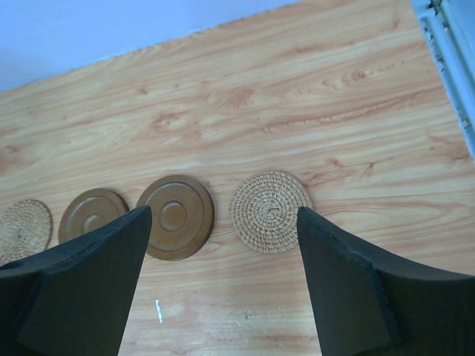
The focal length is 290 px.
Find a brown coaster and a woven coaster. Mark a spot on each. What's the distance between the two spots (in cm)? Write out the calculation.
Brown coaster: at (182, 205), depth ≈ 36.8 cm
Woven coaster: at (266, 203), depth ≈ 34.4 cm
Gap in the image plane ≈ 10.4 cm
Depth gap = 36.8 - 34.4 = 2.4 cm
Total distance = √(gap in the image plane² + depth gap²) = √(10.4² + 2.4²) = 10.7 cm
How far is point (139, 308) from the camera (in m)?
0.351
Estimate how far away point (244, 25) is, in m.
0.442
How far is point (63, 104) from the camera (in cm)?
49.2
